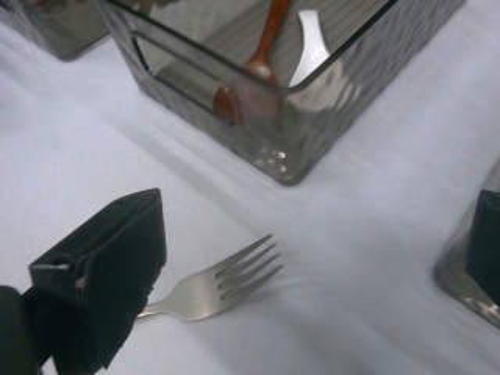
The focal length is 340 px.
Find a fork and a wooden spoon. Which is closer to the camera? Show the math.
Fork: pixel (207, 292), depth ~ 17.1 cm
Wooden spoon: pixel (257, 61), depth ~ 23.7 cm
Comparison: 17.1 < 23.7
Answer: fork
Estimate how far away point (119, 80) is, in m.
0.261
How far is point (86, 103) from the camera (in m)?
0.249
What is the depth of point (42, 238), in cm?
19.2
